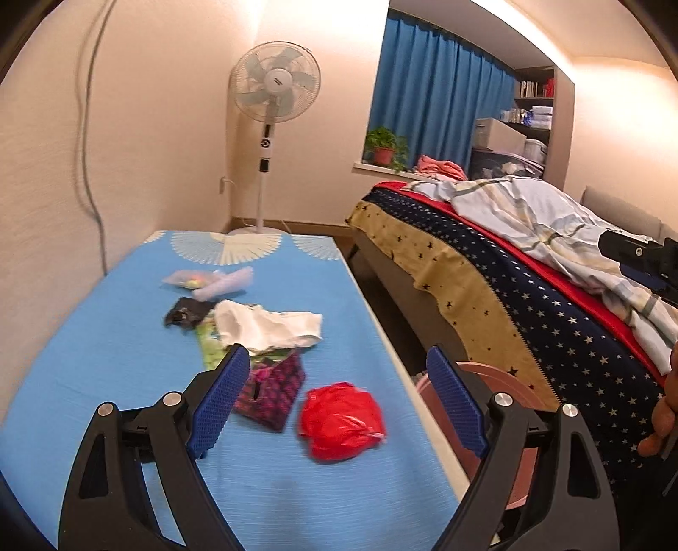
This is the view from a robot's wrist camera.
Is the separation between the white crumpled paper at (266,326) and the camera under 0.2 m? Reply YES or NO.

NO

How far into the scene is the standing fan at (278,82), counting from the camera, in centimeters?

90.7

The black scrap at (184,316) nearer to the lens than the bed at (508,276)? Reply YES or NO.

YES

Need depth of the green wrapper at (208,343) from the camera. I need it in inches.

10.8

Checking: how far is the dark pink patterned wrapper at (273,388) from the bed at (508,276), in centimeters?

40.0

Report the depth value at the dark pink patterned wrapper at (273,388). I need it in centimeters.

20.7

